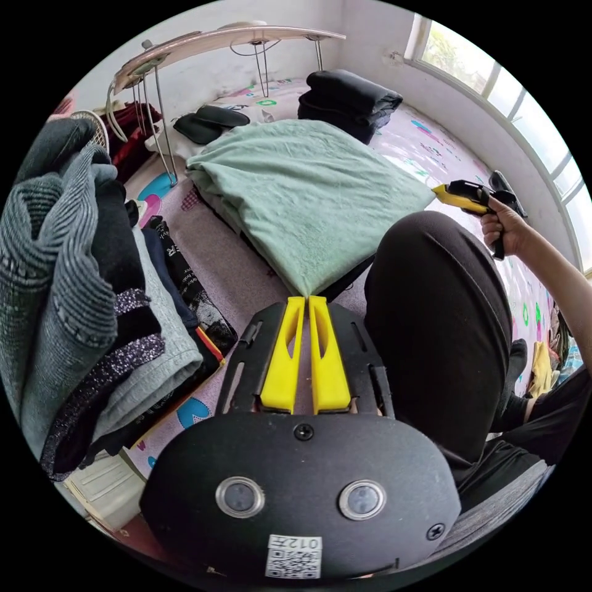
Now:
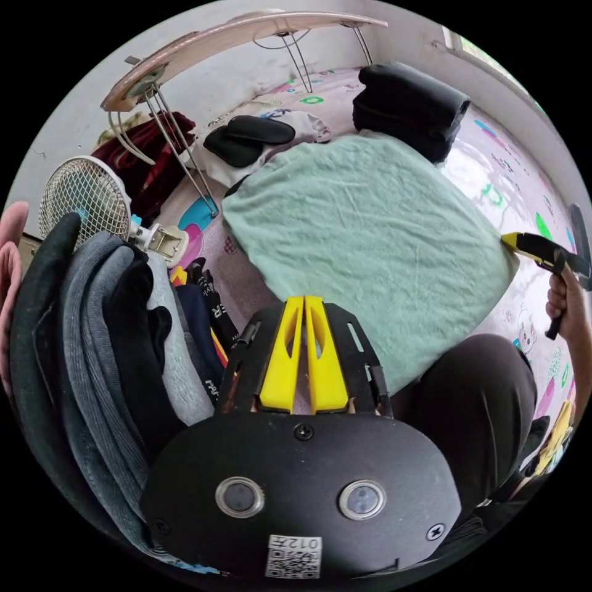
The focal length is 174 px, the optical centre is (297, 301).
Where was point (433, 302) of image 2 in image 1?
[358, 205]
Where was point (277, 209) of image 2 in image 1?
[233, 155]
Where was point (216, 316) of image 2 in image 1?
[170, 254]
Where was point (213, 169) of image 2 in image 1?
[178, 146]
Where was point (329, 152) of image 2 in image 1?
[274, 125]
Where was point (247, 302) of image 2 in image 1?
[200, 244]
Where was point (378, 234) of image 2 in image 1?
[308, 167]
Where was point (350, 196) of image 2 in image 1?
[288, 149]
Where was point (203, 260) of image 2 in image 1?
[160, 217]
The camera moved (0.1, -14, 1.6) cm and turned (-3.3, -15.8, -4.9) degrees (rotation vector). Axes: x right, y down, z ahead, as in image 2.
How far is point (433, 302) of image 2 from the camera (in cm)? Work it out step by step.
In image 1: (358, 205)
Lens distortion: too large to triangulate
Depth: about 16.2 cm
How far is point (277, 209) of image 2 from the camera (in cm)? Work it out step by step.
In image 1: (233, 155)
Lens distortion: too large to triangulate
Depth: about 20.5 cm
